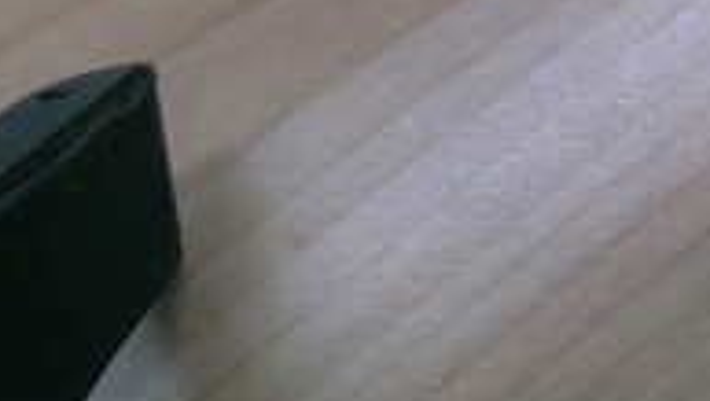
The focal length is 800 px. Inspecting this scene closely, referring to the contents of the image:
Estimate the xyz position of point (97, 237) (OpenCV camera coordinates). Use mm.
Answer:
(-23, 3, 80)

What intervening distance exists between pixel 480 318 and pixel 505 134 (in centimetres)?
2.3

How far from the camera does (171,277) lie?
0.103 m

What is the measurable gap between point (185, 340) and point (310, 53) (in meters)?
0.039

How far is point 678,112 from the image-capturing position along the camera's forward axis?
97 millimetres

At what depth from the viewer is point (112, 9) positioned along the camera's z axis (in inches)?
4.64

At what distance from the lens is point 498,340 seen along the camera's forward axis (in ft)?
0.313

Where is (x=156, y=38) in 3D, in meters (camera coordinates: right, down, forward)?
(-0.027, -0.023, 0.115)

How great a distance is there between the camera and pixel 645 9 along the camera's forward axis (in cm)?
10.2

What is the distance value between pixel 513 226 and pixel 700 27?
0.122ft

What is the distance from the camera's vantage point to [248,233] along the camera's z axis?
0.345 feet

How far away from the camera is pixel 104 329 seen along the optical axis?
82 millimetres

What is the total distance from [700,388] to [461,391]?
0.028m

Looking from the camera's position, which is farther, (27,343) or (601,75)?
(601,75)

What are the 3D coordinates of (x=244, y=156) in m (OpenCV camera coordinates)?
(-0.014, -0.006, 0.108)

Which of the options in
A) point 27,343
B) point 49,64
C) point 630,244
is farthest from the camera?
point 49,64

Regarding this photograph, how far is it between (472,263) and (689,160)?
3.0cm

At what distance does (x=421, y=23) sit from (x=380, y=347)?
0.140 ft

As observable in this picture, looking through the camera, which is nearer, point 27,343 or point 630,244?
point 27,343

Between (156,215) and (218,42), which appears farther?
(218,42)

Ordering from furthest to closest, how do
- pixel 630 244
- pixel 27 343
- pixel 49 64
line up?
pixel 49 64 → pixel 630 244 → pixel 27 343

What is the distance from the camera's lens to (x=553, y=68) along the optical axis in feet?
0.336

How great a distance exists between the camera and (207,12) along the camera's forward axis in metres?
0.115
